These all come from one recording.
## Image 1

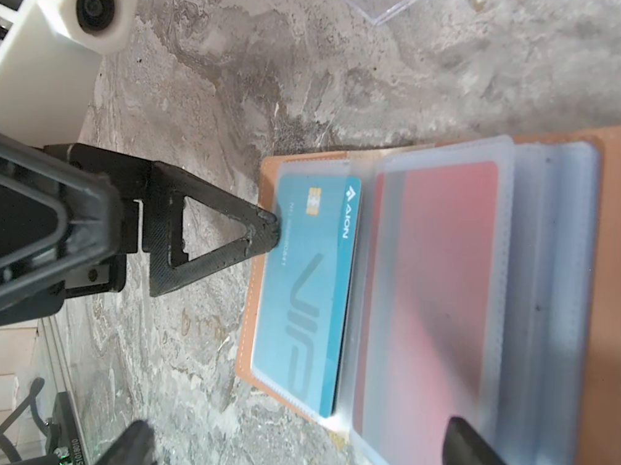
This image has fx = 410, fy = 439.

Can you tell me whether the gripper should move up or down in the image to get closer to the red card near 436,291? Up
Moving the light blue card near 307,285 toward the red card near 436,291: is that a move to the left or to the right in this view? Right
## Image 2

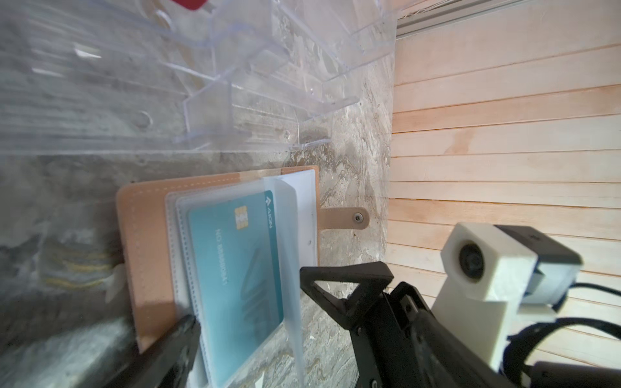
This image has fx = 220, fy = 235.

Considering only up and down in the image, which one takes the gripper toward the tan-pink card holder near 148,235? Up
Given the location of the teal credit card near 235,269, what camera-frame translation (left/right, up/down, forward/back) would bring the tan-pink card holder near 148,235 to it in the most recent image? 22 millimetres right, 21 millimetres down, 32 millimetres forward
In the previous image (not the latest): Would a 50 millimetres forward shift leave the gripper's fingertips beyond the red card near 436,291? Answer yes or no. Yes
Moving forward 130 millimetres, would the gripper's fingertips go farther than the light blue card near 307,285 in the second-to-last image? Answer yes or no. Yes
